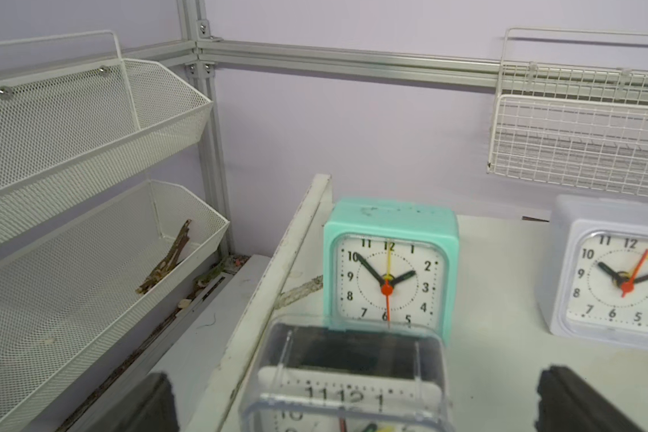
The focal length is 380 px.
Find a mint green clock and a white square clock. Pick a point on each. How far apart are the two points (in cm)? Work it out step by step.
Mint green clock: pixel (392, 244), depth ≈ 17.3 cm
White square clock: pixel (628, 266), depth ≈ 18.0 cm
Gap in the image plane ≈ 11.2 cm
Depth gap = 18.0 - 17.3 = 0.7 cm
Straight-line distance = √(gap in the image plane² + depth gap²) = √(11.2² + 0.7²) = 11.2 cm
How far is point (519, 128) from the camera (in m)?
0.530
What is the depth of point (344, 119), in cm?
62.8
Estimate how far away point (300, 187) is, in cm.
71.0
